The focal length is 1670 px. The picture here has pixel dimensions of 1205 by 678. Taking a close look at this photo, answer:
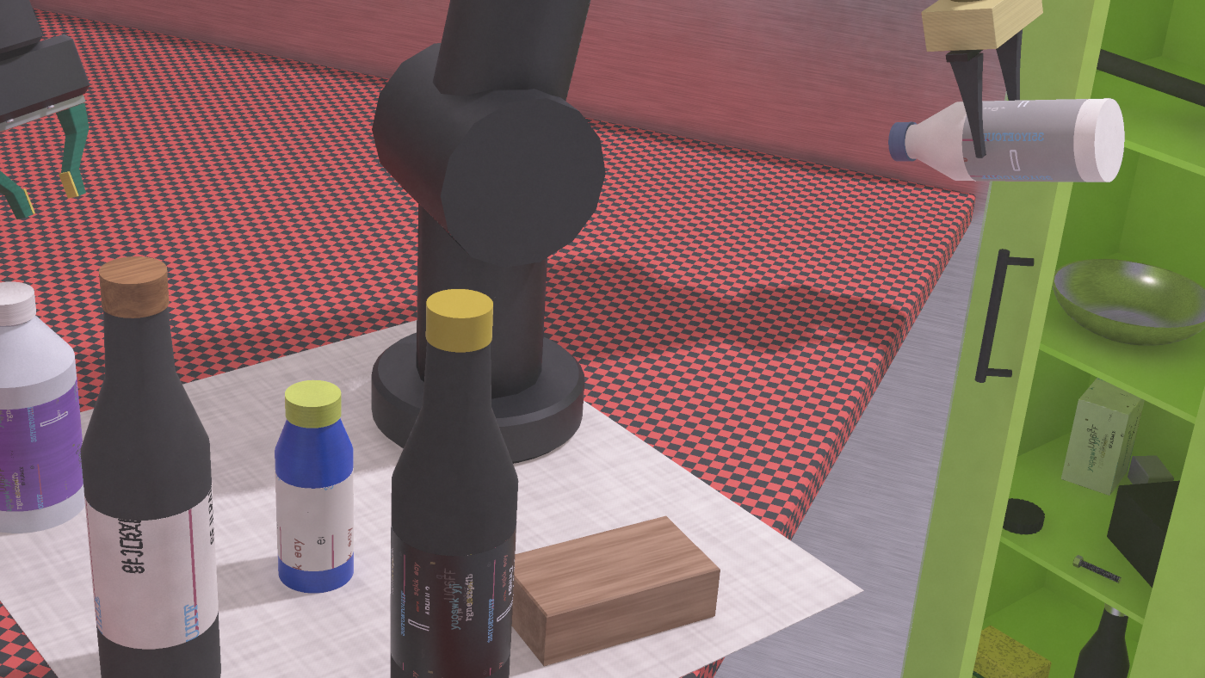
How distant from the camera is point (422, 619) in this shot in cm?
79.5

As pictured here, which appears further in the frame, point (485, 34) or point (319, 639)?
point (485, 34)

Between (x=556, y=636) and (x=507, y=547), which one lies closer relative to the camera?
(x=507, y=547)

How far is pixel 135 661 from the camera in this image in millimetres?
822

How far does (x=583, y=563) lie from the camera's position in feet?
3.01

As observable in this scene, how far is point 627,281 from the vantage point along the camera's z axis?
133.0 centimetres

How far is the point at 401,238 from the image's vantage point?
1.38 meters

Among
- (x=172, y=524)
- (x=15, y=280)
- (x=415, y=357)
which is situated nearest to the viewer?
(x=172, y=524)

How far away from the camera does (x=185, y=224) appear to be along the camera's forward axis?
137.7 cm

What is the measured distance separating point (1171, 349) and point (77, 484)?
4.398ft

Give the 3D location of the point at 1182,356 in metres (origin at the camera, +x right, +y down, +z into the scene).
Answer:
(0.660, 0.020, 1.899)

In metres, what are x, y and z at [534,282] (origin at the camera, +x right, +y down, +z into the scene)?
(-0.043, -0.036, 1.057)

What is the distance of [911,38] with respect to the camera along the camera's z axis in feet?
4.96

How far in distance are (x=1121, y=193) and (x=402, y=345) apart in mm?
1270

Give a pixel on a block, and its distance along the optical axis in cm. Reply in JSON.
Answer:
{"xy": [610, 589], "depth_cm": 89.8}

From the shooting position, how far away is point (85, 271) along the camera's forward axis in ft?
4.22

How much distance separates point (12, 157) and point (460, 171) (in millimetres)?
680

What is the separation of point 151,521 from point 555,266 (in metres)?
0.61
